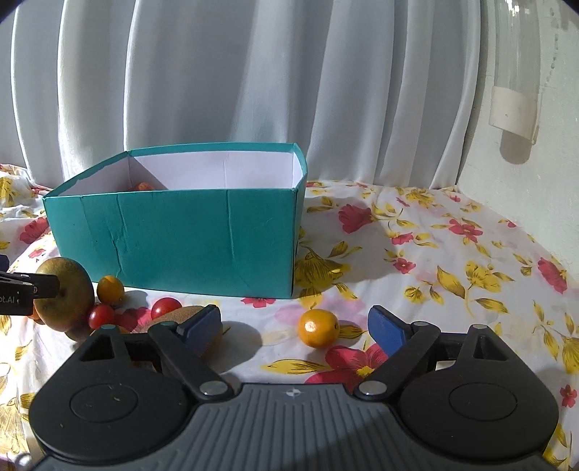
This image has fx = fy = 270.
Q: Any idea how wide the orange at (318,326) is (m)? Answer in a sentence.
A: Side to side, the width of the orange at (318,326) is about 0.033 m.
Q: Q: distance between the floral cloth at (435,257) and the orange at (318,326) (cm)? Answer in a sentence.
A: distance from the floral cloth at (435,257) to the orange at (318,326) is roughly 21.8 cm
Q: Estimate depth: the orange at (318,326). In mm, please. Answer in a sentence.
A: The orange at (318,326) lies at roughly 201 mm from the camera.
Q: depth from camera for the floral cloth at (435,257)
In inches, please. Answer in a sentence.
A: The floral cloth at (435,257) has a depth from the camera of 12.9 in.
